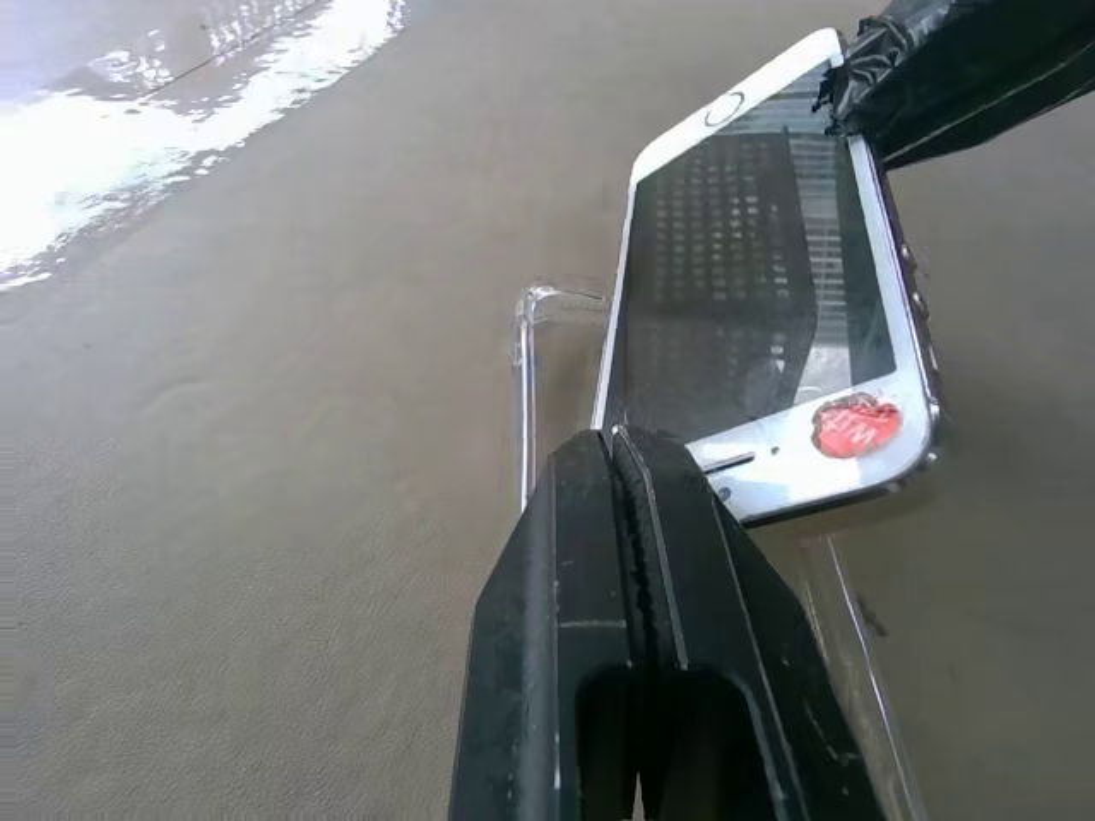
the red sticker width, estimated:
1.1 cm
